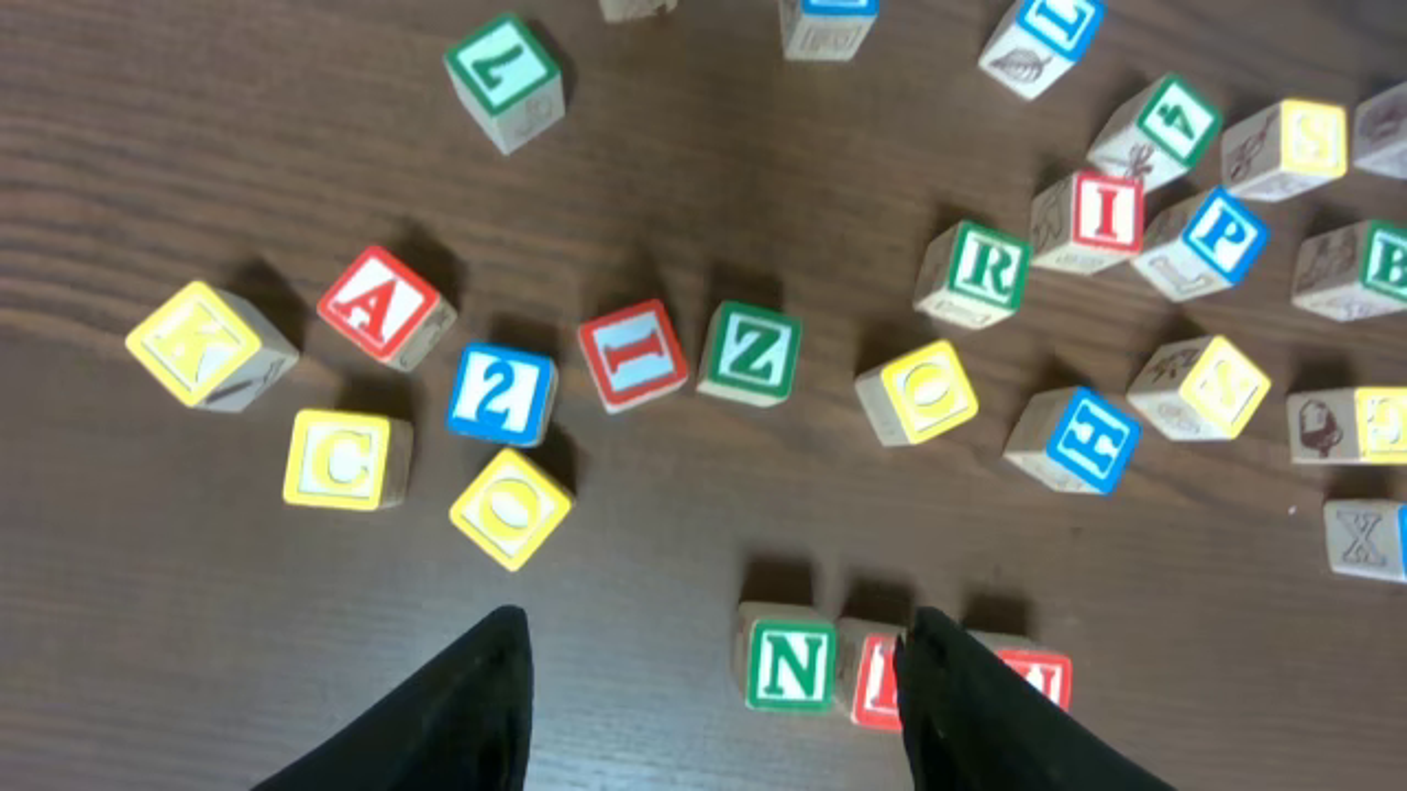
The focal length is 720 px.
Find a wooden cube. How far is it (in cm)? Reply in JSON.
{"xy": [915, 392], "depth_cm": 25.6}
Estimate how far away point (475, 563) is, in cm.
25.9
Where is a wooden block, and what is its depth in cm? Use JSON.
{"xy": [511, 508], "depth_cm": 23.3}
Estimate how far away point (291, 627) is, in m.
0.249
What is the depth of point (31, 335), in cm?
24.6
